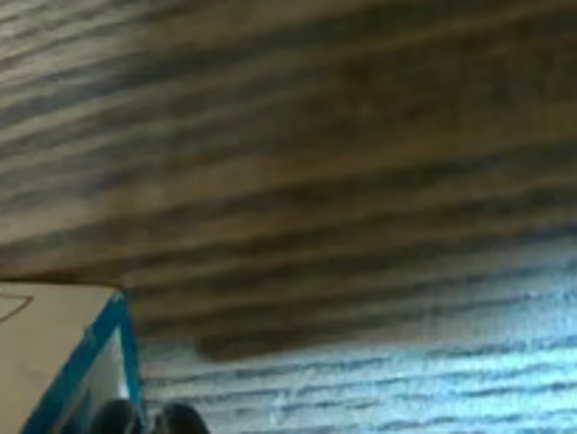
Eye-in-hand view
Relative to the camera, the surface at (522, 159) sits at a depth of 9.1 centimetres.
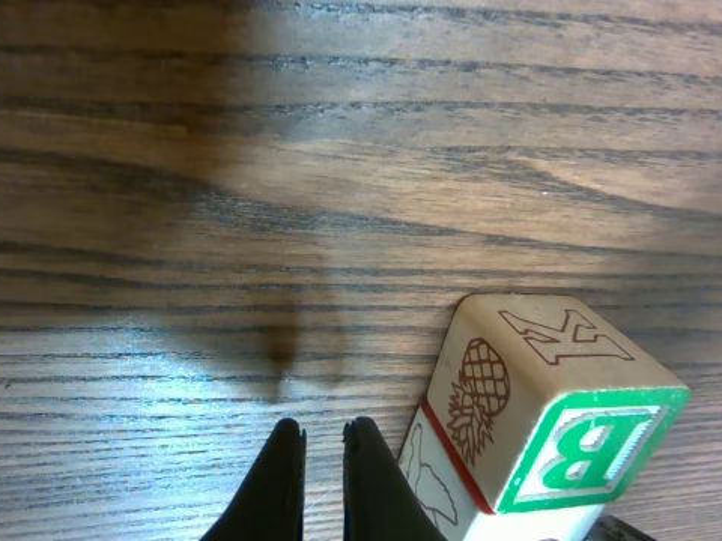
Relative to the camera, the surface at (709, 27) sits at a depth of 9.0 centimetres.
